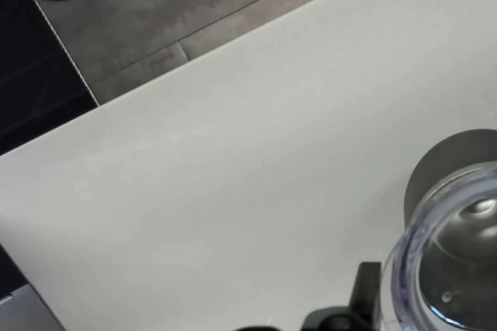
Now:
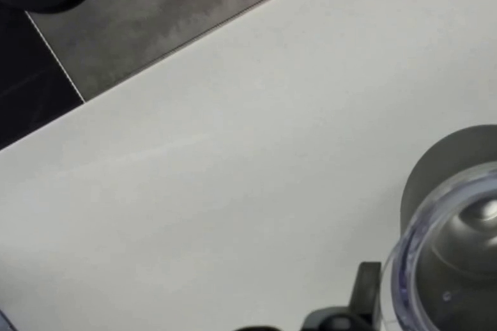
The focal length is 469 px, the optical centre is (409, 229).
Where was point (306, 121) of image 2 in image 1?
[319, 119]
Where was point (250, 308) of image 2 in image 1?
[261, 288]
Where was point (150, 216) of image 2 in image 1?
[173, 200]
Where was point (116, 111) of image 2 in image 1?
[147, 104]
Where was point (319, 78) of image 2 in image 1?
[333, 81]
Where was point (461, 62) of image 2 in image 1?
[460, 72]
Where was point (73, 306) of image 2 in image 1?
[97, 281]
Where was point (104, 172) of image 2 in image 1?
[133, 159]
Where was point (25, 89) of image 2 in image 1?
[30, 74]
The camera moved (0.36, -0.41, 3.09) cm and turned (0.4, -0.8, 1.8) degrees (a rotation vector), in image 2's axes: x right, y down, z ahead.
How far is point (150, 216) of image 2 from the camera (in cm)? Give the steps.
Same point in image 1: (173, 200)
Lens distortion: small
Corrected for the turn = (173, 200) rotated by (-0.4, 0.8, -1.8) degrees = (180, 211)
Shift in x = 180 - 150 = 30 px
Pixels from centre = 180 - 409 = -229 px
Depth = (focal length × move right - pixels from centre × move ahead) / shift = (469 × 0.36 - (-229) × 3.09) / 30 = (168.84 - (-707.61)) / 30 = 876.45 / 30 = 29.2 cm
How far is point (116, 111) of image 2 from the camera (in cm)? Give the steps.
Same point in image 1: (147, 104)
Lens distortion: small
Corrected for the turn = (147, 104) rotated by (-0.4, 0.8, -1.8) degrees = (152, 117)
Shift in x = 152 - 116 = 36 px
Pixels from centre = 152 - 409 = -257 px
Depth = (focal length × move right - pixels from centre × move ahead) / shift = (469 × 0.36 - (-257) × 3.09) / 36 = (168.84 - (-794.13)) / 36 = 962.97 / 36 = 26.7 cm
